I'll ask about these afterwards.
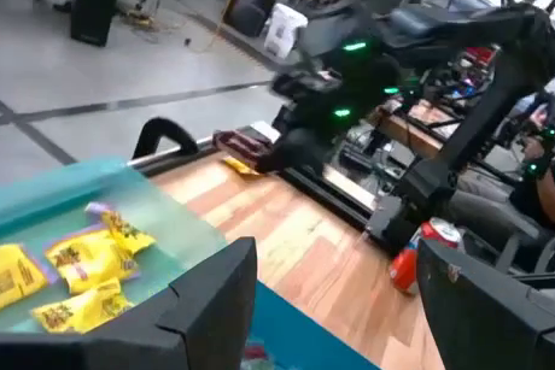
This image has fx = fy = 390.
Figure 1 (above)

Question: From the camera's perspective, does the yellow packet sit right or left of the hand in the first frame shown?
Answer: Left.

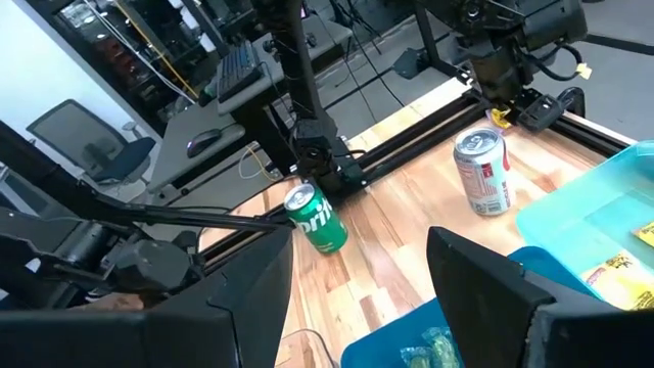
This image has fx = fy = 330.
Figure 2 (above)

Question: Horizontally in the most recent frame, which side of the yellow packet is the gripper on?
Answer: Left.

